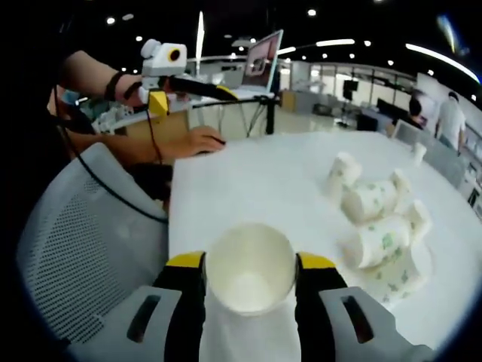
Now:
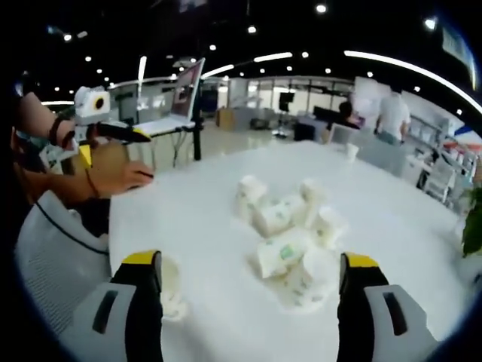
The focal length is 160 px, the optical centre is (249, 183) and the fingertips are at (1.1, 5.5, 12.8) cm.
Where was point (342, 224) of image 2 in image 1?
[429, 220]
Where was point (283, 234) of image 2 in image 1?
[381, 222]
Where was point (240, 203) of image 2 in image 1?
[333, 182]
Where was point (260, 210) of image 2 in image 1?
[358, 192]
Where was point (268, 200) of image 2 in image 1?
[364, 183]
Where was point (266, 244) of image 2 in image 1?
[368, 230]
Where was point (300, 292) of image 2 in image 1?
[395, 287]
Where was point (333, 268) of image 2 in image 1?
[426, 264]
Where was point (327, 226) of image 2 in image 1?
[419, 220]
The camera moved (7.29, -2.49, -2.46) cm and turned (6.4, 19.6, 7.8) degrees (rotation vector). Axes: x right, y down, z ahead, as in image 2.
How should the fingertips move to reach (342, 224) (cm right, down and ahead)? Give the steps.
Same point in image 1: (429, 220)
Lens distortion: too large to triangulate
Estimated depth ≈ 21.1 cm
Right of the camera ≈ 14.2 cm
Down from the camera ≈ 6.3 cm
From the fingertips = (right, down, depth) - fingertips = (14.2, 6.3, 21.1) - (1.1, 5.5, 12.8) = (13.1, 0.8, 8.3) cm
Between the fingers? no
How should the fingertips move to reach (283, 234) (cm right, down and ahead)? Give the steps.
Same point in image 1: (381, 222)
Lens distortion: too large to triangulate
Estimated depth ≈ 21.6 cm
Right of the camera ≈ 4.8 cm
Down from the camera ≈ 7.3 cm
From the fingertips = (right, down, depth) - fingertips = (4.8, 7.3, 21.6) - (1.1, 5.5, 12.8) = (3.7, 1.8, 8.8) cm
Between the fingers? no
